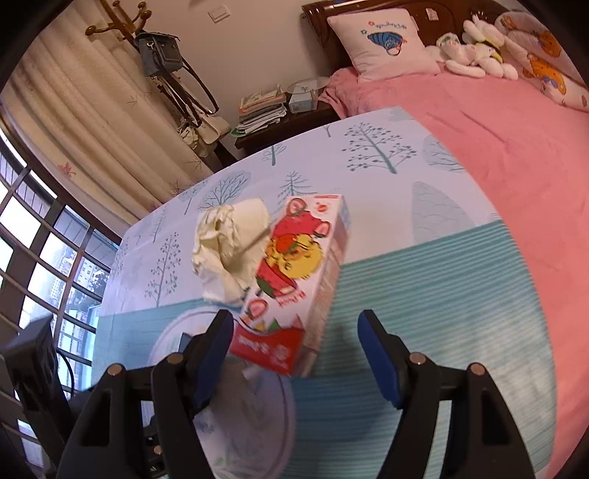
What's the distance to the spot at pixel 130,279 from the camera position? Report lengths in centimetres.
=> roughly 32.1 cm
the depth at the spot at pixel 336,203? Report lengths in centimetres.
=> roughly 16.2 cm
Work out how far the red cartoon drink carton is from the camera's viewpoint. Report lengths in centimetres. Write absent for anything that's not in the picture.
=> roughly 14.1 cm
